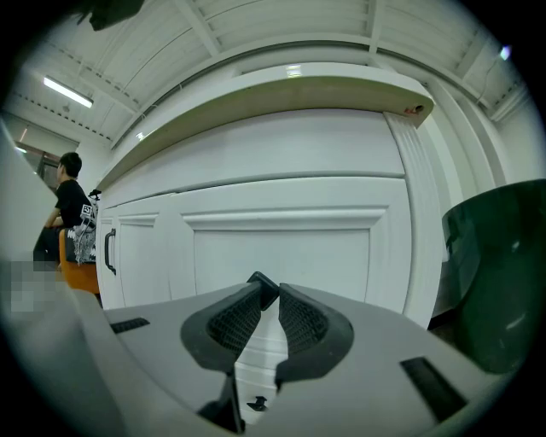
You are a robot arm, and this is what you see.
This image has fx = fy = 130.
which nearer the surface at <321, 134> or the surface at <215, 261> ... The surface at <321, 134>.
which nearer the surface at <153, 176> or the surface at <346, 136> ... The surface at <346, 136>.
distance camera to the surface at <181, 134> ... 15.7 cm.
